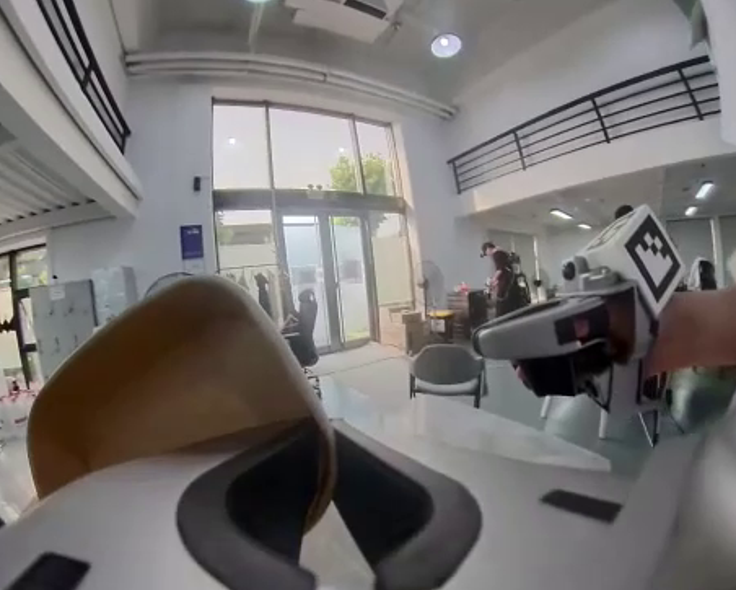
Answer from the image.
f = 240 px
Find the distance between the container at (168, 375) and the camera. Answer in m. Just the number.
0.1
what is distance of the spot at pixel (516, 292) to the camera
Answer in m. Just the number.
3.9
Tell me the distance from the camera to the spot at pixel (455, 154). Answer in m. Just the number.
5.1
What's the camera depth reading for the spot at pixel (420, 279), in m? Just the number.
4.6
Estimate the distance from the camera to the spot at pixel (416, 170). Answer in m. Just the number.
4.7
Is the spot at pixel (137, 204) located more distant from the camera compared to the spot at pixel (388, 294)?
no
What's the range from the camera to the spot at pixel (362, 142), in m? Just the number.
4.5
What distance separates the spot at pixel (388, 294) from the container at (168, 375), in m? Just the number.
4.5
